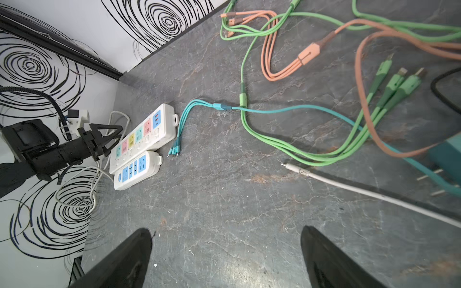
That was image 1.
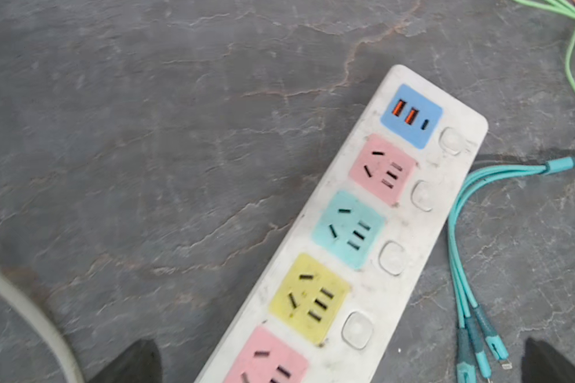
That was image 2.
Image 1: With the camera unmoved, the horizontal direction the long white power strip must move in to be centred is right.
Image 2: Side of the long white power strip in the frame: right.
